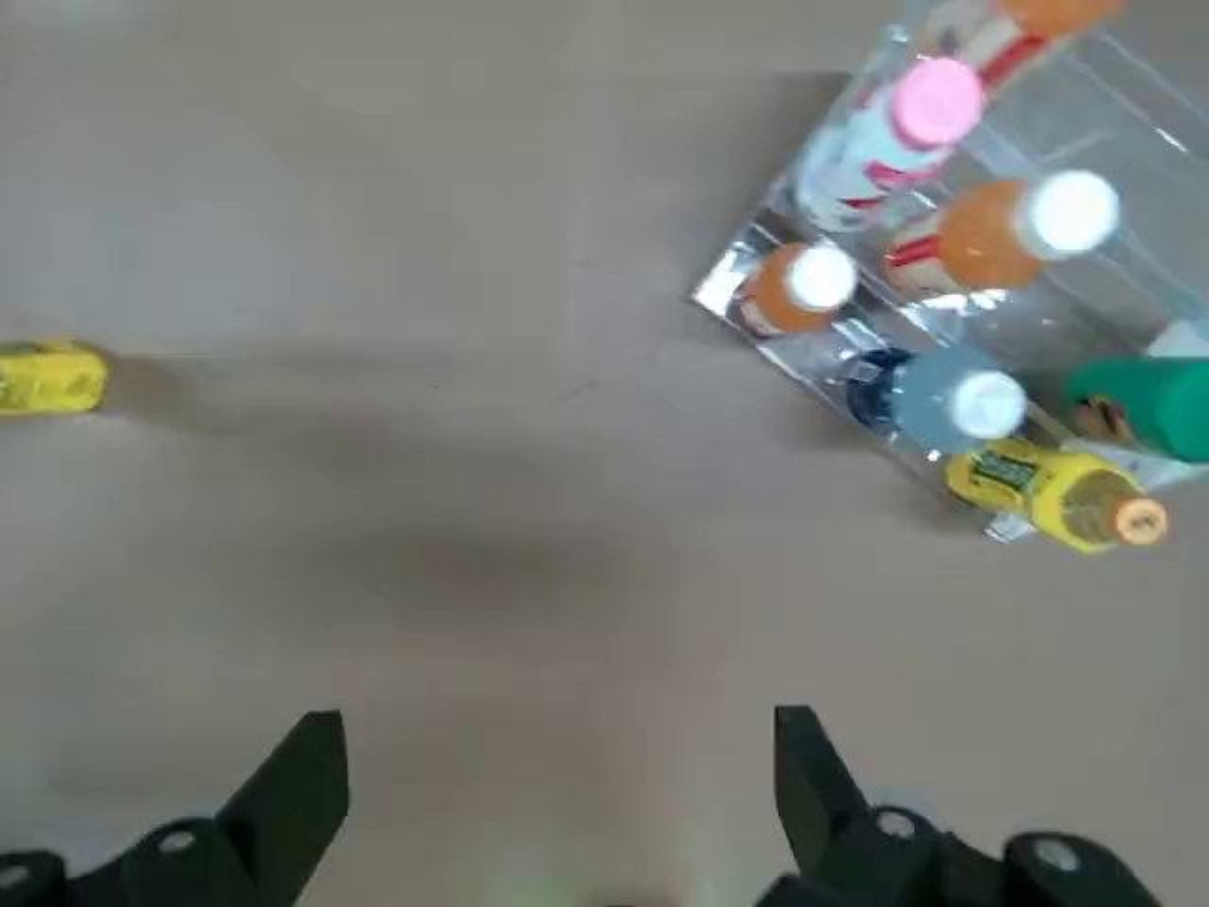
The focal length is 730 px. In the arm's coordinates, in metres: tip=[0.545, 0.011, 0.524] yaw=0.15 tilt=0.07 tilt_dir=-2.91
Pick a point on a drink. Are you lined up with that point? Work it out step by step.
Drink: at (996, 237)
Spot straight below the gripper: (641, 447)
Offset right in the image ~ 0.194 m
Offset up in the image ~ 0.138 m
Image right, in the arm's axes = (cos(yaw), sin(yaw)) = (cos(0.15), sin(0.15)) = (0.989, 0.149)
Image up, in the arm's axes = (-sin(yaw), cos(yaw)) = (-0.149, 0.989)
Move = offset right * image right + offset up * image up = 0.194 * (0.989, 0.149) + 0.138 * (-0.149, 0.989) = (0.171, 0.165) m
New position = tip + move = (0.545, 0.011) + (0.171, 0.165) = (0.716, 0.176) m
Length of the move = sqrt(0.171**2 + 0.165**2) = 0.238 m
Lined up (within 0.02 m)? 0.238 >= 0.02, so no
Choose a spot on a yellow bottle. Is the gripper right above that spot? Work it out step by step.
Yellow bottle: at (1085, 501)
Spot straight below the gripper: (641, 447)
Offset right in the image ~ 0.292 m
Offset up in the image ~ -0.018 m
Image right, in the arm's axes = (cos(yaw), sin(yaw)) = (cos(0.15), sin(0.15)) = (0.989, 0.149)
Image up, in the arm's axes = (-sin(yaw), cos(yaw)) = (-0.149, 0.989)
Move = offset right * image right + offset up * image up = 0.292 * (0.989, 0.149) + (-0.018) * (-0.149, 0.989) = (0.291, 0.026) m
New position = tip + move = (0.545, 0.011) + (0.291, 0.026) = (0.836, 0.037) m
Length of the move = sqrt(0.291**2 + 0.026**2) = 0.292 m
Lined up (within 0.02 m)? 0.292 >= 0.02, so no
